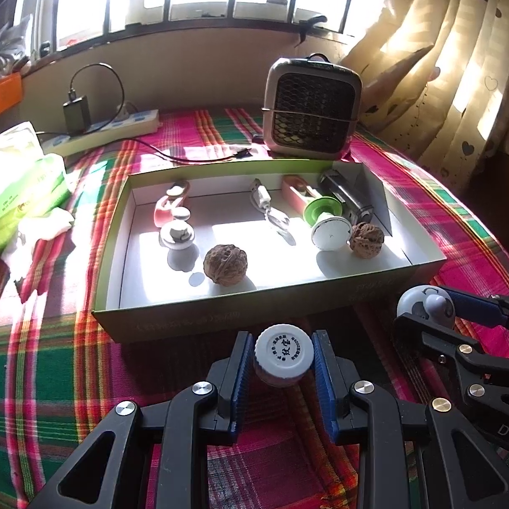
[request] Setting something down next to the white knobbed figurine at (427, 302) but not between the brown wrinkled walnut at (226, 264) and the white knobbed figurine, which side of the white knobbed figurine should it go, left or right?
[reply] right
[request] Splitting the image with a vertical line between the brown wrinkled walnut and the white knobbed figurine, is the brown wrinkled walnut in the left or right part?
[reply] left
